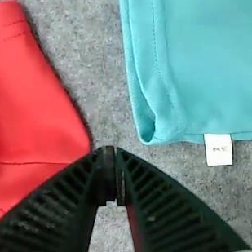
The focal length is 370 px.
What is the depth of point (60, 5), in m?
0.200
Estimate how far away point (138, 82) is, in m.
0.203
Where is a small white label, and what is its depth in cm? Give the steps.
Pixel: (217, 150)
Opposite edges: (218, 134), (218, 165)
Span in the image = 165 - 134 = 31 px
Real span ≈ 1.8 cm
Distance from the camera = focal length · real span / span in the image = 370 · 1.8 / 31 = 21.5 cm
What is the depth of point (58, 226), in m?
0.089
